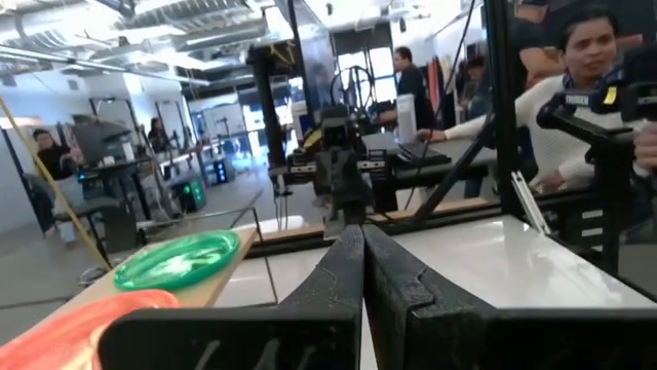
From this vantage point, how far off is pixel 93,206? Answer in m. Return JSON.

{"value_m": 2.58}

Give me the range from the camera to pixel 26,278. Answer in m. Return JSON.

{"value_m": 3.09}

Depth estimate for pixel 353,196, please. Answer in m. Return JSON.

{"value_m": 0.78}

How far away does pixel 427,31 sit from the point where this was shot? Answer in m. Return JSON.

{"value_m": 4.61}

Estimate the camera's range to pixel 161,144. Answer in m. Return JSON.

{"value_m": 4.31}

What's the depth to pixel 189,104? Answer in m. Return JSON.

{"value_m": 4.60}

